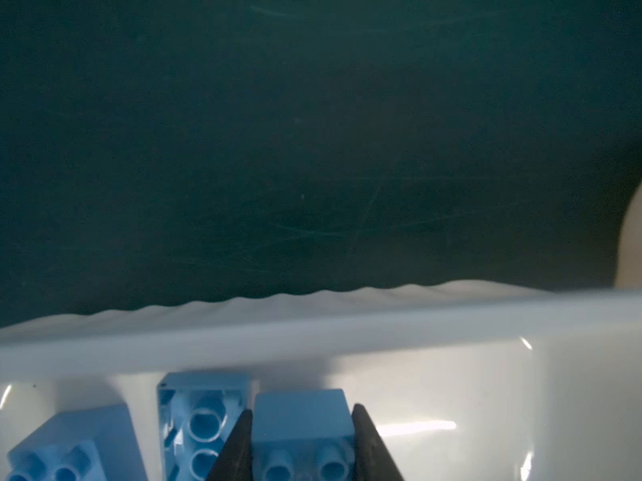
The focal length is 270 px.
* **camera range to the blue brick @ [301, 415] (mm):** 79
* **point [417, 231] depth estimate (mm):** 107
* **the blue brick @ [301, 415] to point [326, 256] straight line (mm):** 51
